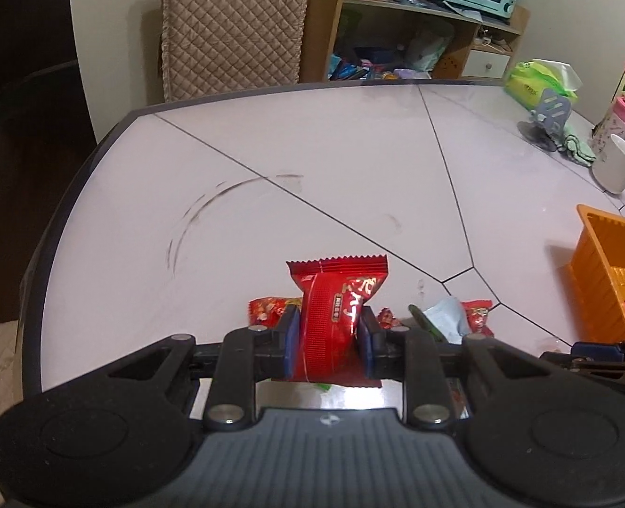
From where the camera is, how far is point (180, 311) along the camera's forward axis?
25.4cm

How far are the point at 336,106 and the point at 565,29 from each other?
1.230m

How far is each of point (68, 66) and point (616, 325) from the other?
2.939 meters

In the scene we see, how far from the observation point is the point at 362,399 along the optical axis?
9.15 inches

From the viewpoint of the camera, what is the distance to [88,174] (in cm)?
32.4

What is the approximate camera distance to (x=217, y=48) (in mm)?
872

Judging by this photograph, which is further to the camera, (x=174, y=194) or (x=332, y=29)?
(x=332, y=29)

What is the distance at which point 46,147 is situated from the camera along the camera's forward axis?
1351 millimetres

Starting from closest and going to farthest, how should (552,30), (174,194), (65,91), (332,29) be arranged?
1. (174,194)
2. (332,29)
3. (552,30)
4. (65,91)

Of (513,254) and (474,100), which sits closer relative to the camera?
(513,254)

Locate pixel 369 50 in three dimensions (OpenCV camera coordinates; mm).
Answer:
(212, -768, 1161)

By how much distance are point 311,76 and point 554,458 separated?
44.32 inches

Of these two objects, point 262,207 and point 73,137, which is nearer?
point 262,207

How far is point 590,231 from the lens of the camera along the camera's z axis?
0.280 m

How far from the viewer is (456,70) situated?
1.143 m

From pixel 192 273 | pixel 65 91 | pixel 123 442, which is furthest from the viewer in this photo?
pixel 65 91

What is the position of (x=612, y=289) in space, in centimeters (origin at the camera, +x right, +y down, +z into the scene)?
(27.7, 4.0, 23.7)

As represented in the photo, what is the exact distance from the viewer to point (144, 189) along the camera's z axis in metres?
0.322

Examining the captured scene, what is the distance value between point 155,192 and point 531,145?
577 mm

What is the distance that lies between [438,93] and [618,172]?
36.7 cm

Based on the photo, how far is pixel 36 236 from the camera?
1.057 meters

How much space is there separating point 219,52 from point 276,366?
3.391 ft

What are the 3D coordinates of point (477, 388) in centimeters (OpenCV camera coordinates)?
(4.0, 3.3, 7.5)
